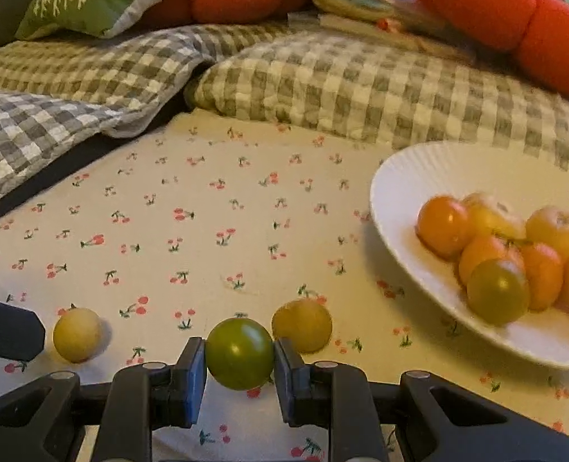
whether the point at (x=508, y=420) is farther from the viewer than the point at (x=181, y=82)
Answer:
no
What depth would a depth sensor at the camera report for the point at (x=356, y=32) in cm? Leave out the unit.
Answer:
50.3
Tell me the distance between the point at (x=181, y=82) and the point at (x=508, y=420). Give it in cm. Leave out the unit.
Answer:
42.3
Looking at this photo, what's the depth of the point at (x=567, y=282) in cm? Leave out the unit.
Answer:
19.8
